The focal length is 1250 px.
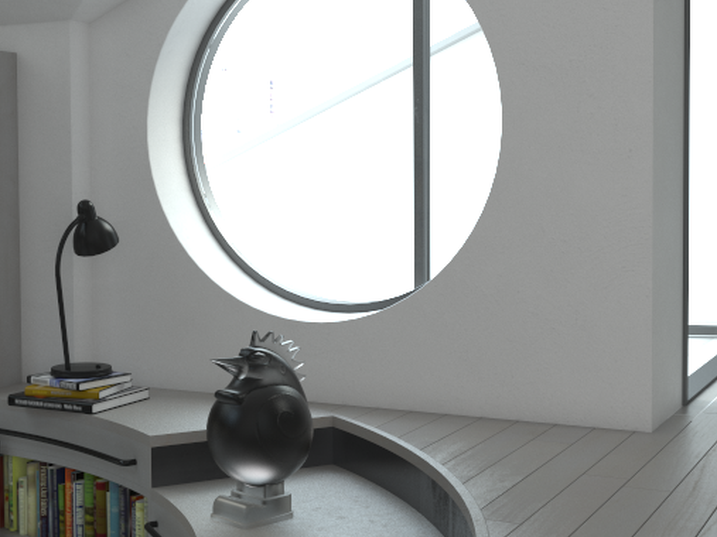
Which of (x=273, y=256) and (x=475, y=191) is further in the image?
(x=475, y=191)

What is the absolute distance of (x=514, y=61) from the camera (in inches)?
169

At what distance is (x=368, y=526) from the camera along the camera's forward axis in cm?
369

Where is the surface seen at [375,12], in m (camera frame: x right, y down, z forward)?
(0.48, -7.39, 36.00)

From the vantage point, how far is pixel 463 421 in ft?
14.3

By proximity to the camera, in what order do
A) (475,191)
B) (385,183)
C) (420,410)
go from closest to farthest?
(420,410) → (385,183) → (475,191)

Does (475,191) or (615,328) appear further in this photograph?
(475,191)

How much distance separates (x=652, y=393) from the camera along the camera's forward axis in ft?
13.8

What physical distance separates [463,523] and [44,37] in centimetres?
276

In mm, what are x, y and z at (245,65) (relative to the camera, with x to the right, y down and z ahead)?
(-3262, -5854, 35848)

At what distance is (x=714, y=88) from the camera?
91.3 ft

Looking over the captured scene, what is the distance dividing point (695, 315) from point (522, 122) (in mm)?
24704

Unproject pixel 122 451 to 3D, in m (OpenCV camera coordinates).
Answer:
(-0.81, 0.63, 4.28)

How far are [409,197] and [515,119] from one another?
67.6ft

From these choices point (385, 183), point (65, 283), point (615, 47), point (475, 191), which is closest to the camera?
point (615, 47)

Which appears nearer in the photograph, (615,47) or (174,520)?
(174,520)

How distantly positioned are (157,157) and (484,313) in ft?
4.94

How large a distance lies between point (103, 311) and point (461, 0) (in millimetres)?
48664

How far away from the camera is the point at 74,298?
4990 mm

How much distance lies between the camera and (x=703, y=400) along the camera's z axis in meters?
4.78

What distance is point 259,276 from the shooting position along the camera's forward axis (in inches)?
200

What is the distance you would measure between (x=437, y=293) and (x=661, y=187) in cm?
84

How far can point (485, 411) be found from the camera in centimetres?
443
